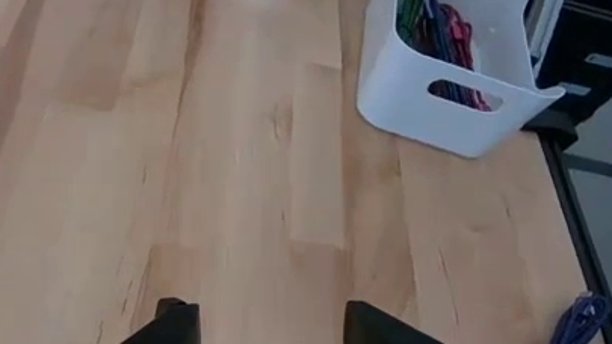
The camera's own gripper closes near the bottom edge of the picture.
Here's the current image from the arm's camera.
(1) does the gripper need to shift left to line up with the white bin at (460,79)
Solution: no
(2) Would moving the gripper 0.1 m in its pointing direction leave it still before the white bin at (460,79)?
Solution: yes
